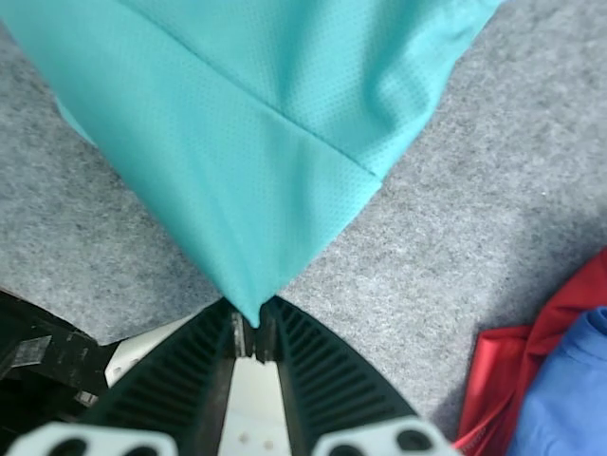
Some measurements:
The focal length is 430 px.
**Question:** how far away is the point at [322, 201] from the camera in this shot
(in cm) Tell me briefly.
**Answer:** That's 15.1cm.

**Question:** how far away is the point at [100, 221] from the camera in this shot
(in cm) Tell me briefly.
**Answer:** That's 19.5cm.

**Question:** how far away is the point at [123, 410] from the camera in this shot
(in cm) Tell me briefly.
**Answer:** That's 8.1cm.

